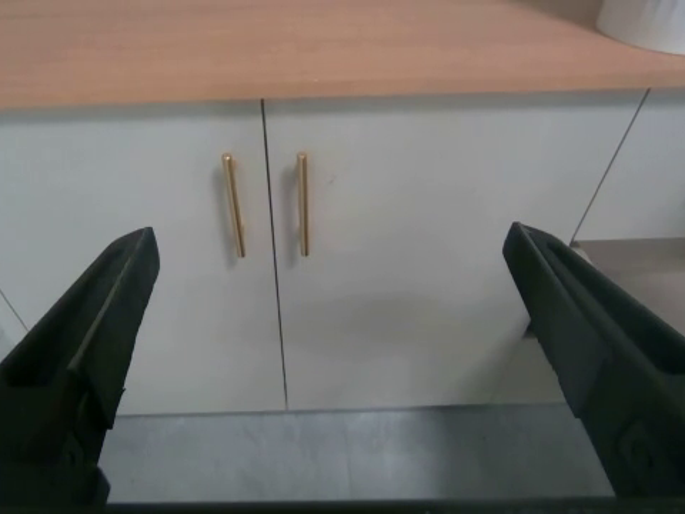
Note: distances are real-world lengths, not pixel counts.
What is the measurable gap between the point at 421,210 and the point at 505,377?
485mm

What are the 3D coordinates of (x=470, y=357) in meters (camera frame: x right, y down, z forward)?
(0.229, 0.183, 0.866)

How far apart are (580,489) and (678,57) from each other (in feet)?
2.735

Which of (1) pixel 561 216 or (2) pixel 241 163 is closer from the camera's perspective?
(2) pixel 241 163

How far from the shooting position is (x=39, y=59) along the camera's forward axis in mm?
482

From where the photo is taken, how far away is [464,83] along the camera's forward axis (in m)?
0.471

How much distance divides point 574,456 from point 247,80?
1031 millimetres

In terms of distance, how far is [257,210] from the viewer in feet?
1.862

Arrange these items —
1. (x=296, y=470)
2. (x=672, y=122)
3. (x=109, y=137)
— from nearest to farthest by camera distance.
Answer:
(x=109, y=137) < (x=672, y=122) < (x=296, y=470)

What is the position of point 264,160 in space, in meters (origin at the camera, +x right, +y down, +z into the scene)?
(-0.088, -0.108, 0.519)

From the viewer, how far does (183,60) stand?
0.482m

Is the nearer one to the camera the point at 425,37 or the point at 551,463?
the point at 425,37

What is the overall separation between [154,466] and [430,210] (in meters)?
0.798

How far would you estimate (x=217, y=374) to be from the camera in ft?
2.687

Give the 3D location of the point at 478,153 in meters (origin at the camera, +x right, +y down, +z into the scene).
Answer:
(0.154, -0.118, 0.548)

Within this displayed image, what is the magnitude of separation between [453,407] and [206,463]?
1.869ft

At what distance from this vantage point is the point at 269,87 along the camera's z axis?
447 millimetres

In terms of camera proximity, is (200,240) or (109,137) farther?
(200,240)

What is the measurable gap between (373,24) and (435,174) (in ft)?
0.700

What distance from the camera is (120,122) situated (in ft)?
1.510

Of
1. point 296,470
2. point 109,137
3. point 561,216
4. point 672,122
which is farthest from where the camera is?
point 296,470

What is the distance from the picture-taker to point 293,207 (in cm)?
57.5

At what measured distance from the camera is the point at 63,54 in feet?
1.608
